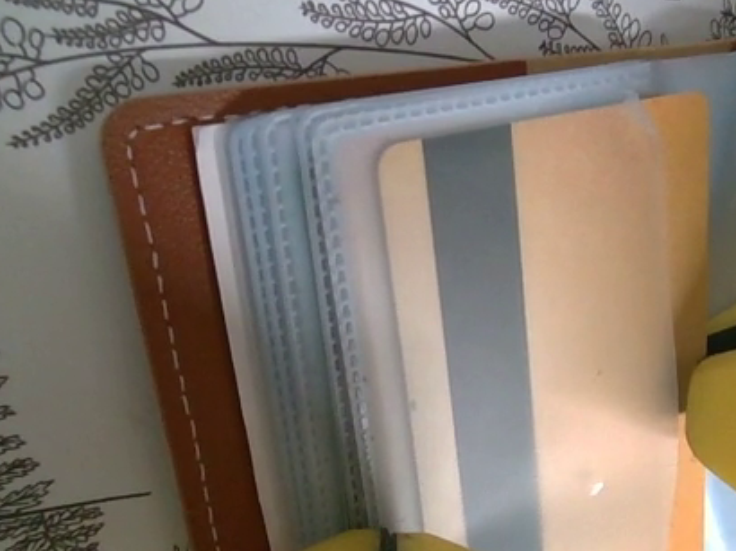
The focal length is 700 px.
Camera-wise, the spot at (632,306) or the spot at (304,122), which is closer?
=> spot at (304,122)
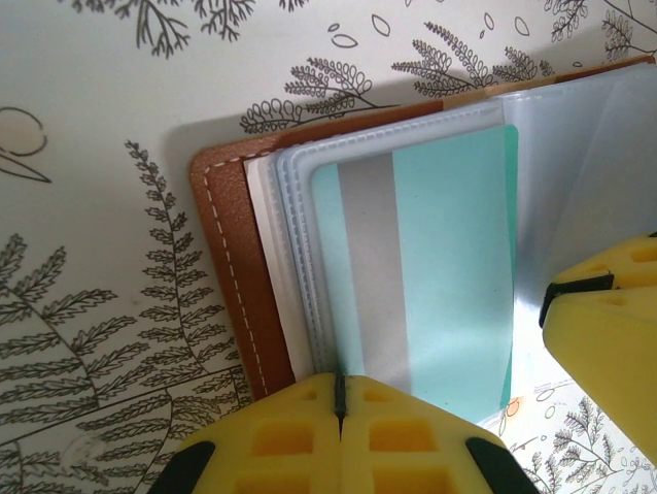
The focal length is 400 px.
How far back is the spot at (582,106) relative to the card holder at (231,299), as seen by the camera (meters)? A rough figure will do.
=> 0.04
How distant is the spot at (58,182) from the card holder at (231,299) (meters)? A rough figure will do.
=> 0.04
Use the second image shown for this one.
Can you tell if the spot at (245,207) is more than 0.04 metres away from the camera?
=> yes
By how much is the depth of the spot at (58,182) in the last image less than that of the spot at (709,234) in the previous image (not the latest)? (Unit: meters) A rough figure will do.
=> 0.05
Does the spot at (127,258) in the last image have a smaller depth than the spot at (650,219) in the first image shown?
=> yes
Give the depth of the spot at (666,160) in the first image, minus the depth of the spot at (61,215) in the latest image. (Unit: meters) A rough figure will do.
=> 0.03
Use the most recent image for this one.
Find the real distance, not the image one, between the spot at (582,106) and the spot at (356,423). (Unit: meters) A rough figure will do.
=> 0.11
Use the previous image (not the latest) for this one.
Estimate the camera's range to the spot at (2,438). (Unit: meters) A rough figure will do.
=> 0.08
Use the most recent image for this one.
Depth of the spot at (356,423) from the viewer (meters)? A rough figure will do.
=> 0.07
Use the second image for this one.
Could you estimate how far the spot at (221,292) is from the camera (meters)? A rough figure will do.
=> 0.08
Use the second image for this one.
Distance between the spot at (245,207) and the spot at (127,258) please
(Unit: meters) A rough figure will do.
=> 0.02
